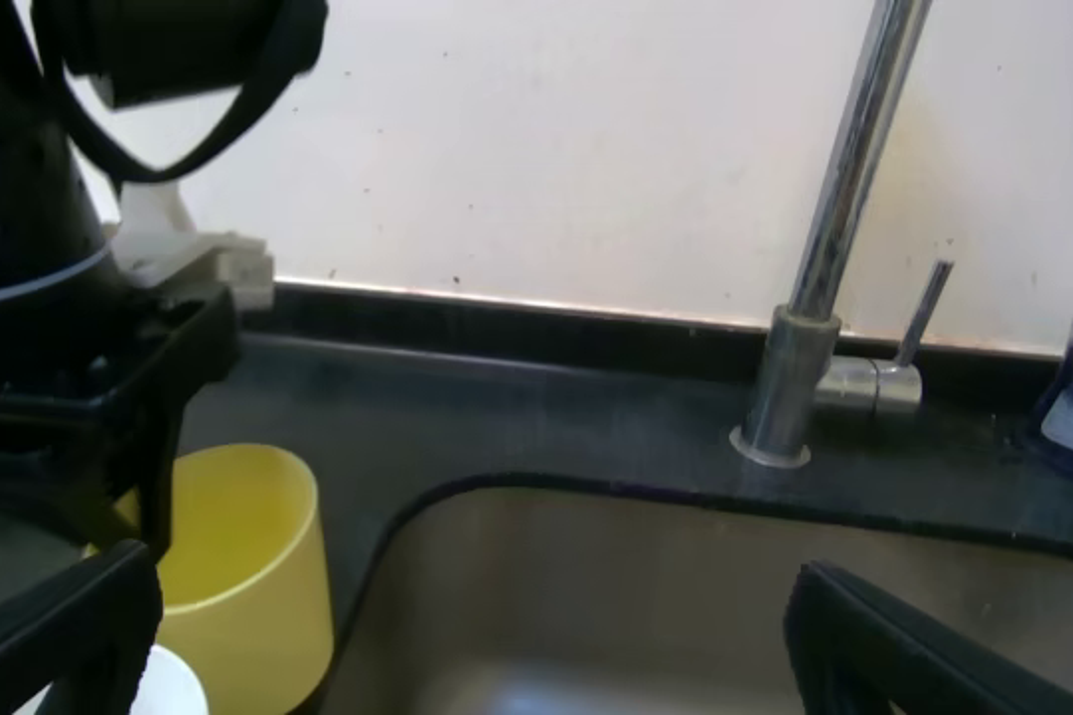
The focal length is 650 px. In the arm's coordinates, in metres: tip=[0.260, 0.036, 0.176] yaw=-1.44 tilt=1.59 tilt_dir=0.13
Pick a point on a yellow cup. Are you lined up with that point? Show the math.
Yellow cup: pixel (247, 624)
Where the gripper would land if lowered straight down: below the picture
Offset right in the picture: about -0.076 m
Offset up in the picture: about 0.075 m
Picture right, in the arm's axes = (cos(yaw), sin(yaw)) = (cos(-1.44), sin(-1.44)) = (0.130, -0.991)
Picture up, in the arm's axes = (-sin(yaw), cos(yaw)) = (0.991, 0.130)
Move = offset right * picture right + offset up * picture up = -0.076 * (0.130, -0.991) + 0.075 * (0.991, 0.130) = (0.064, 0.085) m
New position = tip + move = (0.260, 0.036) + (0.064, 0.085) = (0.324, 0.121) m
Length of the move = sqrt(0.064^2 + 0.085^2) = 0.106 m
Lined up (within 0.02 m)? 0.106 >= 0.02, so no
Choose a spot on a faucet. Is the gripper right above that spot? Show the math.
Faucet: pixel (807, 378)
Where the gripper would land if lowered straight down: below the picture
Offset right in the picture: about 0.185 m
Offset up in the picture: about 0.257 m
Picture right, in the arm's axes = (cos(yaw), sin(yaw)) = (cos(-1.44), sin(-1.44)) = (0.130, -0.991)
Picture up, in the arm's axes = (-sin(yaw), cos(yaw)) = (0.991, 0.130)
Move = offset right * picture right + offset up * picture up = 0.185 * (0.130, -0.991) + 0.257 * (0.991, 0.130) = (0.279, -0.150) m
New position = tip + move = (0.260, 0.036) + (0.279, -0.150) = (0.539, -0.114) m
Length of the move = sqrt(0.279^2 + (-0.150)^2) = 0.317 m
Lined up (within 0.02 m)? 0.317 >= 0.02, so no
